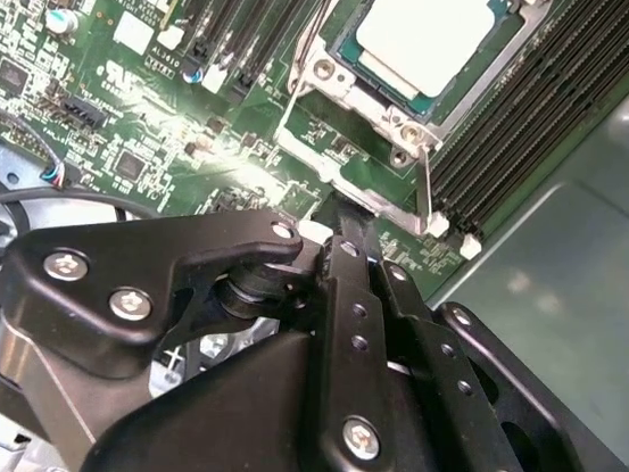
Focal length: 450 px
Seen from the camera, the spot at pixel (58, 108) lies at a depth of 0.20 meters.
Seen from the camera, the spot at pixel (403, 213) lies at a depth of 0.22 meters.
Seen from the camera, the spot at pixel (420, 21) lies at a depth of 0.18 meters.
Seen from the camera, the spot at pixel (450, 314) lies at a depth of 0.12 meters.
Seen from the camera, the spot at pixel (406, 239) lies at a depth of 0.23 meters.
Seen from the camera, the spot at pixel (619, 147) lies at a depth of 0.19 meters.
